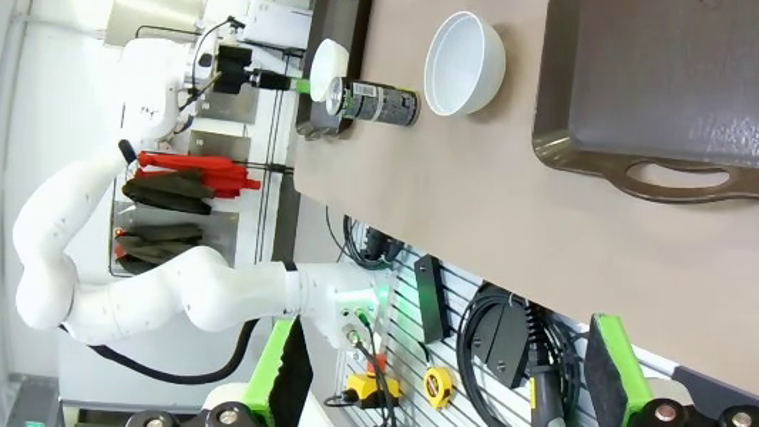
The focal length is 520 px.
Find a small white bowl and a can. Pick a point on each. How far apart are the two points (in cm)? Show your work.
Small white bowl: at (453, 66), depth ≈ 58.0 cm
Can: at (365, 101), depth ≈ 64.2 cm
Offset across the image ≈ 11.3 cm
Depth offset = 64.2 - 58.0 = 6.2 cm
Straight-line distance = sqrt(offset across the image^2 + depth offset^2) = sqrt(11.3^2 + 6.2^2) = 12.9 cm
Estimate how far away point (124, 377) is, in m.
3.419
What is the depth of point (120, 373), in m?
3.396
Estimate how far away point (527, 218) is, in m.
0.481
